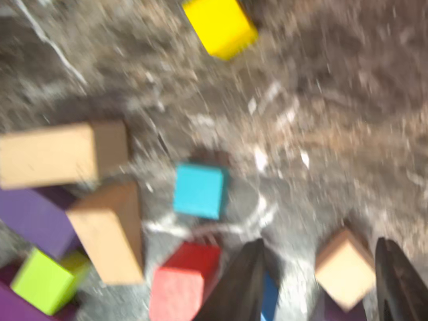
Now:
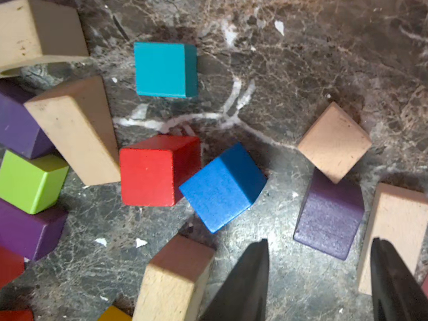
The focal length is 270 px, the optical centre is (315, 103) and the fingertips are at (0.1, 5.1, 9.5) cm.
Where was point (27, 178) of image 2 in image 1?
[52, 279]
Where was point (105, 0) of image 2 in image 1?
[153, 118]
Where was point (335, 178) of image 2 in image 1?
[345, 308]
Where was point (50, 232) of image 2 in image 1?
out of view
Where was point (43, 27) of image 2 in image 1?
[100, 149]
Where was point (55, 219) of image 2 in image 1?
[66, 315]
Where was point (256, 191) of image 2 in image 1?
[270, 305]
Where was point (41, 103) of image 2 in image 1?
[83, 213]
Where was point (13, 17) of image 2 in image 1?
[77, 141]
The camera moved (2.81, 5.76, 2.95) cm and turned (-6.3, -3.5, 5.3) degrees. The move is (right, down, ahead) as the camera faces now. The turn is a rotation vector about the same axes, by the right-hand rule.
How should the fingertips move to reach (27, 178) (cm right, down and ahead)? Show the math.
In image 1: (52, 279)
Lens distortion: small
Corrected for the turn = (52, 279) rotated by (6.3, 3.5, -5.3) degrees = (111, 252)
Parallax in x = 111 - 27 = 84 px
Pixels from centre = 111 - 315 = -204 px
Depth = (focal length * move right - pixels from centre * move ahead) / parallax = (270 * 2.81 - (-204) * 2.95) / 84 = (758.7 - (-601.8)) / 84 = 1360.5 / 84 = 16.2 cm
Right of the camera: about -17.3 cm
Down from the camera: about 4.2 cm
Offset = (right, down, depth) - fingertips = (-17.3, 4.2, 16.2) - (0.1, 5.1, 9.5) = (-17.4, -0.9, 6.7) cm
Between the fingers? no
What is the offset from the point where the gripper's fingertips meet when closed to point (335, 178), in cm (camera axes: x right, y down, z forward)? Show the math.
In image 1: (345, 308)
Lens distortion: small, but non-square pixels can throw off triangulation
Estimated depth: about 14.7 cm
Right of the camera: about 1.1 cm
Down from the camera: about 3.8 cm
Offset = (right, down, depth) - fingertips = (1.1, 3.8, 14.7) - (0.1, 5.1, 9.5) = (1.0, -1.3, 5.2) cm
Between the fingers? no
